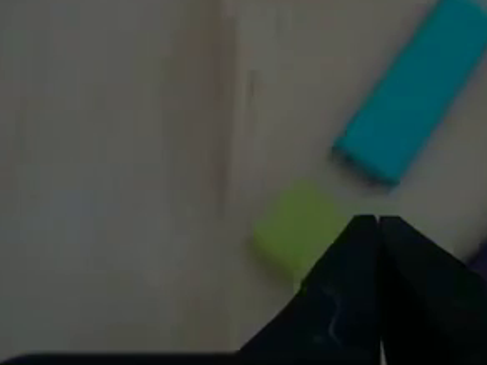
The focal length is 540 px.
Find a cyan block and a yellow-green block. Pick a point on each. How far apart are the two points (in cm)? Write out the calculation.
Cyan block: pixel (392, 125), depth ≈ 17.9 cm
Yellow-green block: pixel (304, 220), depth ≈ 16.6 cm
Difference in the image plane ≈ 4.1 cm
Depth difference = 17.9 − 16.6 = 1.3 cm
Straight-line distance = √(difference in the image plane² + depth difference²) = √(4.1² + 1.3²) = 4.3 cm
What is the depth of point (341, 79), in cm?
19.4
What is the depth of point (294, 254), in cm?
16.2
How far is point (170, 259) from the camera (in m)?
0.171
